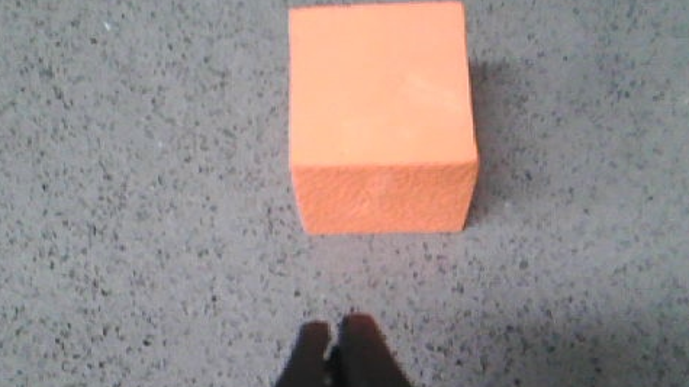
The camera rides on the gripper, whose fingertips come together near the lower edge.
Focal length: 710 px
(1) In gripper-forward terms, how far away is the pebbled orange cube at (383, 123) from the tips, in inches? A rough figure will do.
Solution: ~5 in
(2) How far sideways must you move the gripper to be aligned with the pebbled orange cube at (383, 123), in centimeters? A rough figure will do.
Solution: 1 cm right
